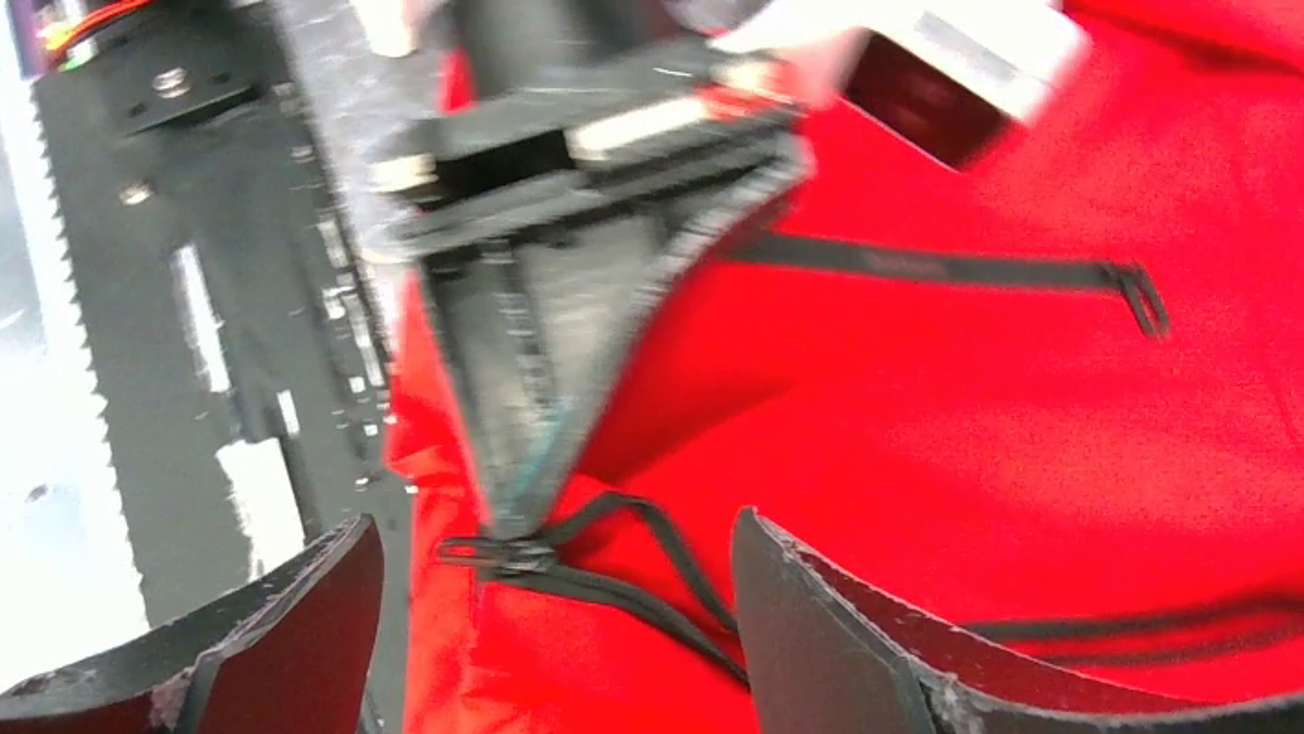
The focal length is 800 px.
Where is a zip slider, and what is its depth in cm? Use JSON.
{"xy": [1128, 276], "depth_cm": 29.8}
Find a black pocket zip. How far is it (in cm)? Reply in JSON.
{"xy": [804, 252], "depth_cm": 31.2}
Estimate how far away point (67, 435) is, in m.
0.322
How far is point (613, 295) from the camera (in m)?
0.204
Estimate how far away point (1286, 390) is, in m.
0.275
